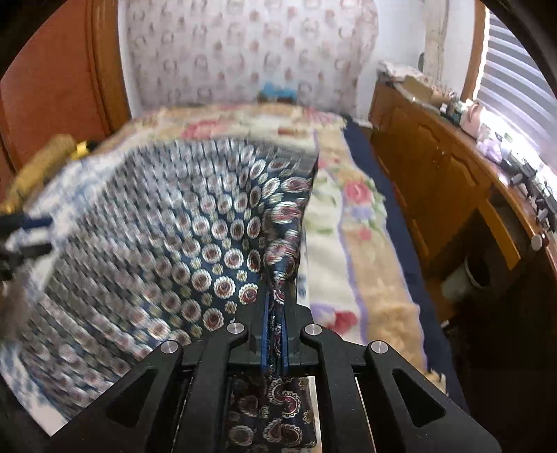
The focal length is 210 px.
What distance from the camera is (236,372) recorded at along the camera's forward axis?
0.06 m

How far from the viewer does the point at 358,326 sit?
38.2cm

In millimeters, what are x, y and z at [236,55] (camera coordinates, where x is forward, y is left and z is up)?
(1384, 326, 1528)

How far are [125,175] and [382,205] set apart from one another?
0.70 m

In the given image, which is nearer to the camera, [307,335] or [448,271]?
[307,335]

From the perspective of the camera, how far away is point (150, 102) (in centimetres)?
164.7

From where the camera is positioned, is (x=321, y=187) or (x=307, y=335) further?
(x=321, y=187)

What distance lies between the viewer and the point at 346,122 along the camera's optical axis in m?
1.15

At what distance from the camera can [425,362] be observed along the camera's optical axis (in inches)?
12.30

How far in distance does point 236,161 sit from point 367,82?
2.04 m

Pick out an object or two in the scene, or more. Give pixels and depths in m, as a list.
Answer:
- cloth (157, 251): 0.162 m

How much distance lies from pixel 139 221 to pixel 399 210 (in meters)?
0.74

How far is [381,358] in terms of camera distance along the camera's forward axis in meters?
0.06

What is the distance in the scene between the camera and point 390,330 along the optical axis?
37.2cm

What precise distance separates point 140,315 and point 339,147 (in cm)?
98.0

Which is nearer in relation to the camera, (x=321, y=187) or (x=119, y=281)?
(x=119, y=281)

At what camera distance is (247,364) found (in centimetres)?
6.1

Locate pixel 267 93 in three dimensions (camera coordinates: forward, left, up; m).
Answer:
(1.591, 0.052, 1.189)
